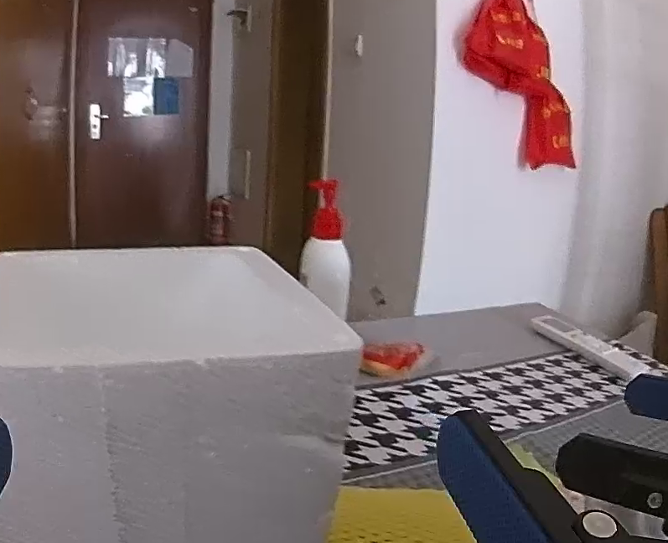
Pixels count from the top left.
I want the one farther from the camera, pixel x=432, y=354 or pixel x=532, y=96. pixel x=532, y=96
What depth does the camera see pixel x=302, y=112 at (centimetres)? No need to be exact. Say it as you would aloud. two hundred eighty-three centimetres
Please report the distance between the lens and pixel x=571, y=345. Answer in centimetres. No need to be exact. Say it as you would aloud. sixty-three centimetres
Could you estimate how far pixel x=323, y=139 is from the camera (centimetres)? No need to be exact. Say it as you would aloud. two hundred twenty-six centimetres
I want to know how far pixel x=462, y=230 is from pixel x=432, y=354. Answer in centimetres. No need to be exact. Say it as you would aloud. one hundred eleven centimetres
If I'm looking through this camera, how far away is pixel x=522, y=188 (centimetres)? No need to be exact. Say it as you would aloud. one hundred seventy centimetres
